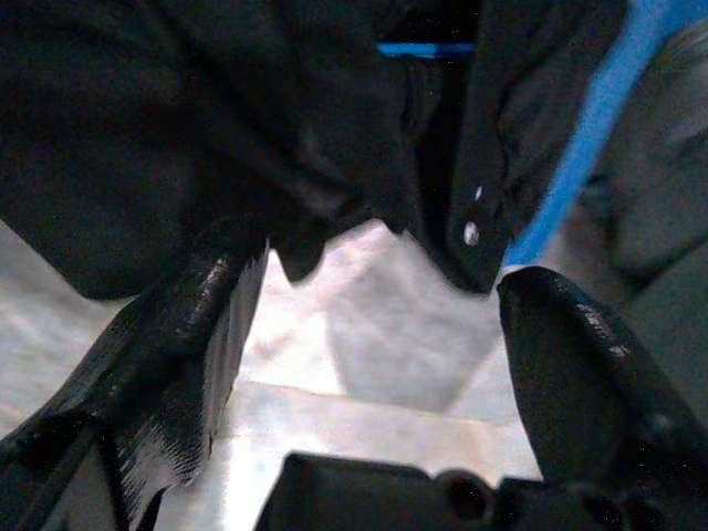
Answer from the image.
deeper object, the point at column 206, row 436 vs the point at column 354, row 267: the point at column 354, row 267
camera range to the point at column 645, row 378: 0.062 m
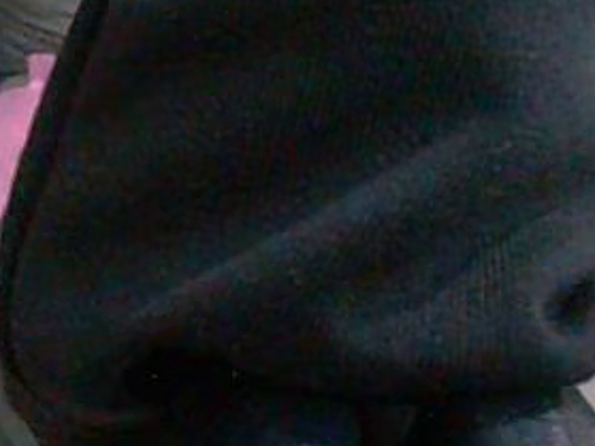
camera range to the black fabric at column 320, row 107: 0.068 m
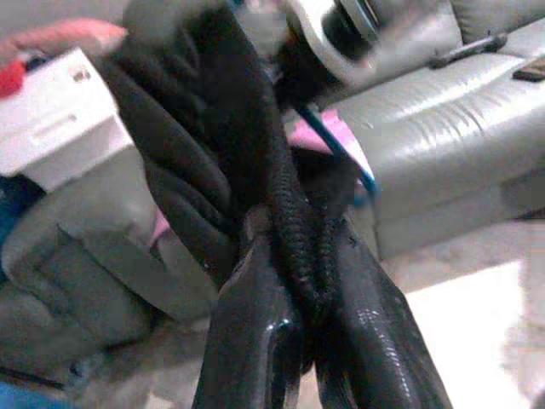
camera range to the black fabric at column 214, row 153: 0.146 m
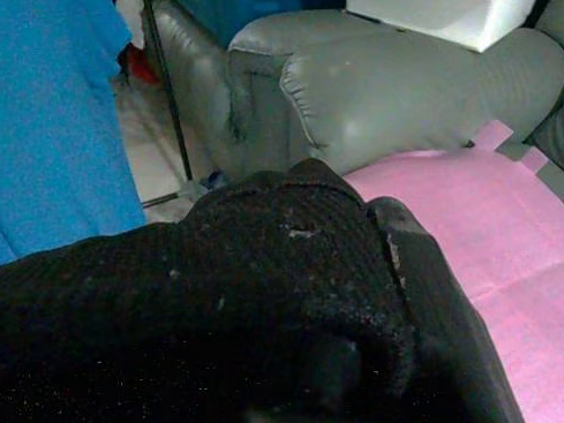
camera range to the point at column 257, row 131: 0.888 m
